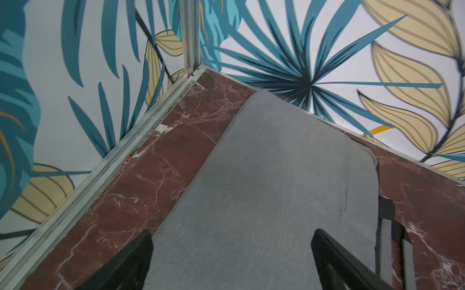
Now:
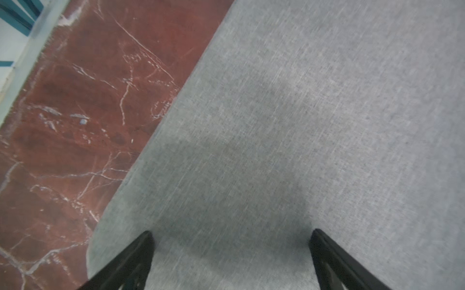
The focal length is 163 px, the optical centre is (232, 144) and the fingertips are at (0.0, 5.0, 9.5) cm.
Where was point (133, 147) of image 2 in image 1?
[159, 214]
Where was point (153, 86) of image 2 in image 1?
[173, 182]
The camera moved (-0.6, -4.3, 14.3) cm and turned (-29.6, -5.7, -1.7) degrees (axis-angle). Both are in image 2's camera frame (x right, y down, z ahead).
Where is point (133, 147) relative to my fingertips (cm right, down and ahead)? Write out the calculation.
Match in image 1: (159, 214)
Lens distortion: small
With the camera's turn undone = (159, 214) rotated by (29.6, 5.7, 1.7) degrees = (182, 123)
Parallax in x = 182 − 133 = 49 px
Pixels from centre = 182 − 232 = -50 px
Depth = (focal length × move right − pixels from centre × move ahead) / parallax = (163 × (-0.6) − (-50) × 14.3) / 49 = (-97.8 − (-715)) / 49 = 617.2 / 49 = 12.6 cm
Right of the camera = (x − centre x) × depth / focal length = (133 − 232) × 12.6 / 163 = -7.7 cm
Down from the camera = (y − centre y) × depth / focal length = (147 − 144) × 12.6 / 163 = 0.2 cm
From the fingertips = (right, down, depth) − fingertips = (-7.7, 0.2, 12.6) − (0.0, 5.0, 9.5) = (-7.7, -4.8, 3.1) cm
If I closed now, would that point be between the fingertips? no
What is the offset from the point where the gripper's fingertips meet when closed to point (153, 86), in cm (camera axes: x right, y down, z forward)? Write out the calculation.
Match in image 1: (173, 182)
Lens distortion: small
With the camera's turn undone = (173, 182) rotated by (29.6, 5.7, 1.7) degrees = (190, 94)
Parallax in x = 190 − 153 = 37 px
Pixels from centre = 190 − 232 = -42 px
Depth = (focal length × move right − pixels from centre × move ahead) / parallax = (163 × (-0.6) − (-42) × 14.3) / 37 = (-97.8 − (-600.6)) / 37 = 502.8 / 37 = 13.6 cm
Right of the camera ≈ -6.6 cm
Down from the camera ≈ -4.6 cm
From the fingertips = (right, down, depth) − fingertips = (-6.6, -4.6, 13.6) − (0.0, 5.0, 9.5) = (-6.6, -9.6, 4.1) cm
If I closed now, would that point be between the fingertips? no
